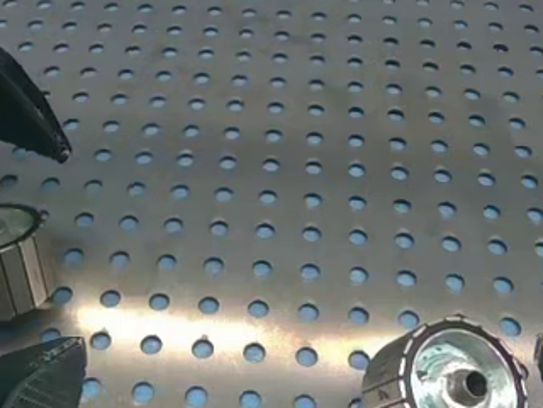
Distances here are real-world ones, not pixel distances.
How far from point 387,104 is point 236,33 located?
80 millimetres

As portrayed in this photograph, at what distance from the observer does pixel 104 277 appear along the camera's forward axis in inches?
8.72

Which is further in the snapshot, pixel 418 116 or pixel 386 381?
pixel 418 116

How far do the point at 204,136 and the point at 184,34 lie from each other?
69 millimetres

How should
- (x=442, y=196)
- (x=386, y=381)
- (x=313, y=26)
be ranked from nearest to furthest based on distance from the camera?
(x=386, y=381)
(x=442, y=196)
(x=313, y=26)

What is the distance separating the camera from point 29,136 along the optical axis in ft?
0.698

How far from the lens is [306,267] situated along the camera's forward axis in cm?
23.3

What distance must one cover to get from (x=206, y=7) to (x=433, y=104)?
4.69 inches

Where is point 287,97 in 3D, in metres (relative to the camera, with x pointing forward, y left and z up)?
(0.289, -0.006, 0.044)

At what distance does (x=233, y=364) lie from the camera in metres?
0.205

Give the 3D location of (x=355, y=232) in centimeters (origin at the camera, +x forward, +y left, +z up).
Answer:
(24.5, -3.0, -1.1)

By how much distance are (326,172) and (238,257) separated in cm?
5.3

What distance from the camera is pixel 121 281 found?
0.222m

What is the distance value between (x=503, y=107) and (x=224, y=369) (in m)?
0.170

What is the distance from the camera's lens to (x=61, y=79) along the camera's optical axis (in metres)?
0.290

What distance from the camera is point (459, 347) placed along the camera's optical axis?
185 millimetres

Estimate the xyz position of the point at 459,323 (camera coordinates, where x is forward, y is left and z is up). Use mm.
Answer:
(187, -52, -34)

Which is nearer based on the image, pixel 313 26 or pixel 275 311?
pixel 275 311

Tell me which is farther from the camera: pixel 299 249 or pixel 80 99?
pixel 80 99

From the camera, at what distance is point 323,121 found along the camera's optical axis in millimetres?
280

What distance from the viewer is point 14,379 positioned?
0.076 m

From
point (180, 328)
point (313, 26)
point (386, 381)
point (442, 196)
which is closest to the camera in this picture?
point (386, 381)

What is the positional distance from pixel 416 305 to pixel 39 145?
0.135 m
